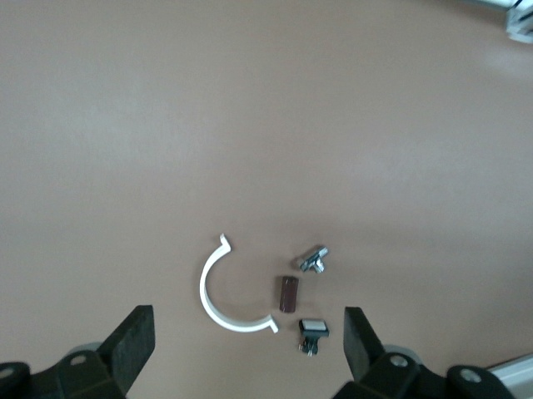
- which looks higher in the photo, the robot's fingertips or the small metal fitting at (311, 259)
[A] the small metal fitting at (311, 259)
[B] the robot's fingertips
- [A] the small metal fitting at (311, 259)
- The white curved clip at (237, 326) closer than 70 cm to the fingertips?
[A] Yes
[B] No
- [A] Yes
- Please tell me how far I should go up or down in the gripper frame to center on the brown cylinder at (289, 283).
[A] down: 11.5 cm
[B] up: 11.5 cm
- [A] down: 11.5 cm
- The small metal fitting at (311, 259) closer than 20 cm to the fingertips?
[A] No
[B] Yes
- [A] No
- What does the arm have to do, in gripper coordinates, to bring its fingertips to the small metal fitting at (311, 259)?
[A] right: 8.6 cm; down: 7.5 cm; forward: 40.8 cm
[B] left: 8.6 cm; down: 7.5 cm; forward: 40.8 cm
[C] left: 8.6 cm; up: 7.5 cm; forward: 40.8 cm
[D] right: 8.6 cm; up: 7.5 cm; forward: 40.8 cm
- [A] right: 8.6 cm; down: 7.5 cm; forward: 40.8 cm
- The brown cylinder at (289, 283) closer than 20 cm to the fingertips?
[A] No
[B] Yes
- [A] No
